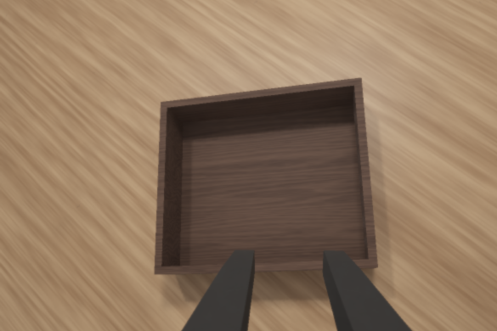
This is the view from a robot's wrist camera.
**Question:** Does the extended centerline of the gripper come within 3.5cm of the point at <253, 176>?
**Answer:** yes

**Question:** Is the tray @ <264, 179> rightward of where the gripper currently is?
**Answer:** no

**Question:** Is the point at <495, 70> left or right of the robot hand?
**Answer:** right

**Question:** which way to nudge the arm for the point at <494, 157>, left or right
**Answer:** right

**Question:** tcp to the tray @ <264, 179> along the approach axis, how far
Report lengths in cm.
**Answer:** 14.9cm

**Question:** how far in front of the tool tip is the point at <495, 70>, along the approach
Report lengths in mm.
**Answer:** 157mm

